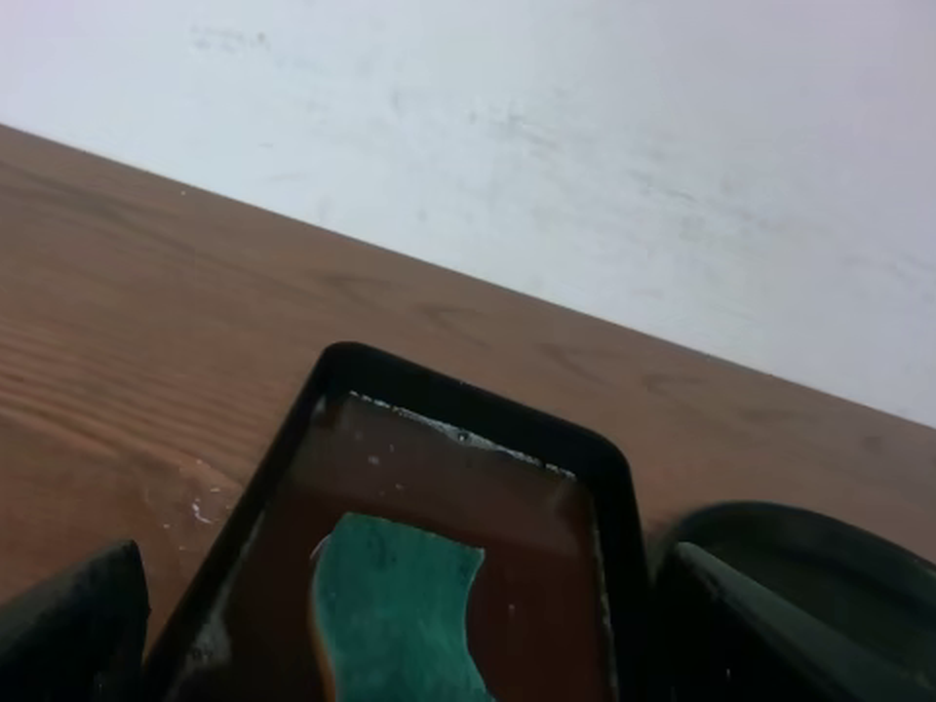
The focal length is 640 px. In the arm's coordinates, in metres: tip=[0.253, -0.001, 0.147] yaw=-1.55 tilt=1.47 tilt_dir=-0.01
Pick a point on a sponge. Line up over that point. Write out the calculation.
Sponge: pixel (398, 662)
Where the gripper would land: below the image
Gap right in the image ~ 0.044 m
Gap up in the image ~ 0.072 m
Image right, in the arm's axes = (cos(yaw), sin(yaw)) = (cos(-1.55), sin(-1.55)) = (0.021, -1.000)
Image up, in the arm's axes = (-sin(yaw), cos(yaw)) = (1.000, 0.021)
Move = gap right * image right + gap up * image up = 0.044 * (0.021, -1.000) + 0.072 * (1.000, 0.021) = (0.073, -0.042) m
Target = tip + move = (0.253, -0.001) + (0.073, -0.042) = (0.326, -0.043) m
Distance to move = sqrt(0.073**2 + (-0.042)**2) = 0.084 m
Lined up before moving (within 0.02 m)? 0.084 >= 0.02, so no
